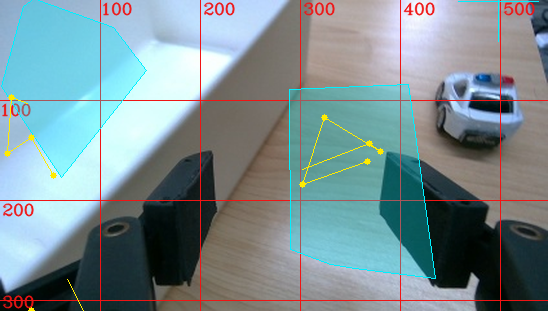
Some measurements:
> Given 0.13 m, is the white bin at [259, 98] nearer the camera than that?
No
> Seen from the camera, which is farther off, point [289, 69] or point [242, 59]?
Point [289, 69]
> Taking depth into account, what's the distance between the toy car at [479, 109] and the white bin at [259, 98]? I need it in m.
0.137 m
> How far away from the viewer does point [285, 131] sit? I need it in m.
0.213 m
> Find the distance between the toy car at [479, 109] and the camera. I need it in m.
0.174 m
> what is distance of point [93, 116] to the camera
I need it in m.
0.244 m
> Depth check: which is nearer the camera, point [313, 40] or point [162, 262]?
Point [162, 262]
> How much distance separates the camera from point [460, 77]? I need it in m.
0.199 m
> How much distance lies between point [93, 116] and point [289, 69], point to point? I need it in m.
0.176 m
